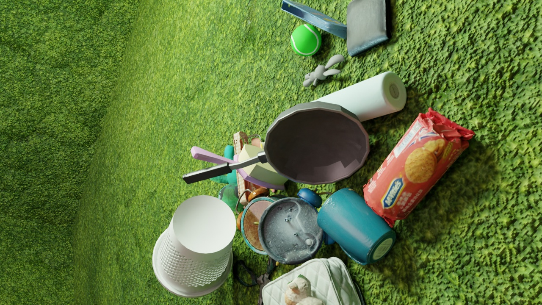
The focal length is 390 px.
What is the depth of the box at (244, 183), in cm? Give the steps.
Edges: (240, 131), (245, 205)
Actual size parallel to the image plane ≈ 17.5 cm
Size in the image = √((245 − 240)² + (205 − 131)²) = 74 px
Distance from the camera = focal length × actual size ÷ size in the image = 390 × 17.5 ÷ 74 = 92.2 cm
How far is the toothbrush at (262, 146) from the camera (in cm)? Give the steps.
Edges: (260, 141), (273, 192)
Actual size parallel to the image plane ≈ 12.3 cm
Size in the image = √((273 − 260)² + (192 − 141)²) = 53 px
Distance from the camera = focal length × actual size ÷ size in the image = 390 × 12.3 ÷ 53 = 90.5 cm
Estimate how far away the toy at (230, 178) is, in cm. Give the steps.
Edges: (226, 145), (237, 212)
Actual size parallel to the image plane ≈ 17.0 cm
Size in the image = √((237 − 226)² + (212 − 145)²) = 68 px
Distance from the camera = focal length × actual size ÷ size in the image = 390 × 17.0 ÷ 68 = 97.5 cm
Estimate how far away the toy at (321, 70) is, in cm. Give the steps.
Edges: (302, 85), (344, 58)
Actual size parallel to the image plane ≈ 10.0 cm
Size in the image = √((344 − 302)² + (85 − 58)²) = 50 px
Distance from the camera = focal length × actual size ÷ size in the image = 390 × 10.0 ÷ 50 = 78.0 cm
